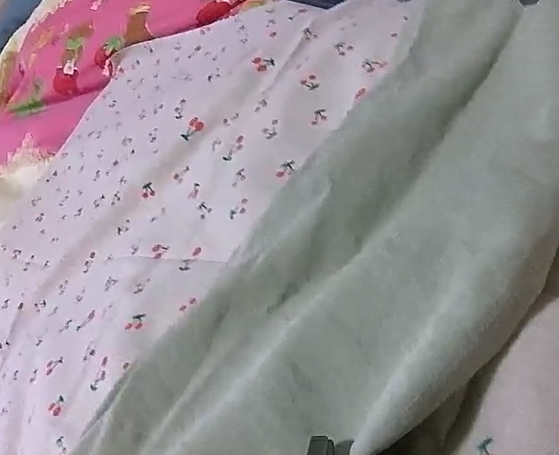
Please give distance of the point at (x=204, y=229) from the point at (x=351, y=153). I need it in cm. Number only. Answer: 12.9
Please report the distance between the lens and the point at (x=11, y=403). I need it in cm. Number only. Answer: 34.2
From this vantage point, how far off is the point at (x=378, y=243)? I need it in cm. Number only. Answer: 19.3
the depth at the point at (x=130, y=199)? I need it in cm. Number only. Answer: 42.6
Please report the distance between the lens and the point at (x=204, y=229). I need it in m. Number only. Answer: 0.319
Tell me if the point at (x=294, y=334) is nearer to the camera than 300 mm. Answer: Yep
